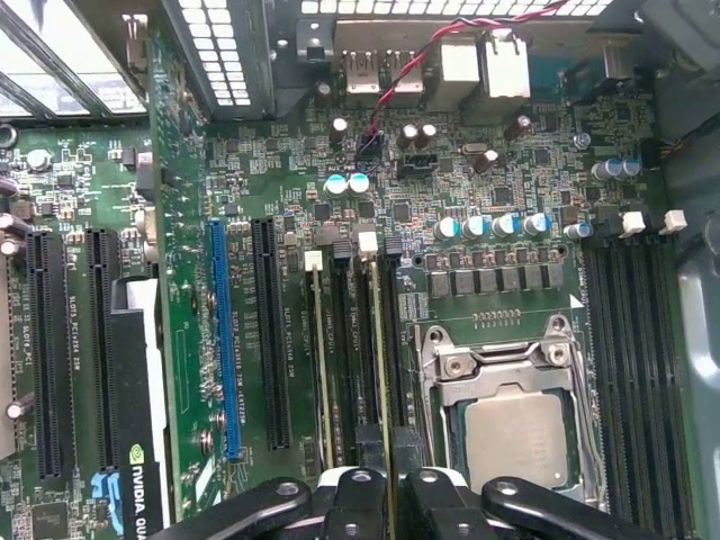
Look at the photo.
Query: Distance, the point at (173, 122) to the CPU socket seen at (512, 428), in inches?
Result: The distance is about 6.6 inches.
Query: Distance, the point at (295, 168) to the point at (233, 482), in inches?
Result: The distance is about 5.1 inches.
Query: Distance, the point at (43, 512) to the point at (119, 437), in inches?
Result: The distance is about 3.8 inches.
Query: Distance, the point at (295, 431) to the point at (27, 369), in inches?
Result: The distance is about 4.1 inches.
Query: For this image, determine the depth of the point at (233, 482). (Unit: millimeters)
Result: About 175 millimeters from the camera.
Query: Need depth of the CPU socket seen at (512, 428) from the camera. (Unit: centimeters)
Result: It's roughly 18.4 centimeters from the lens.
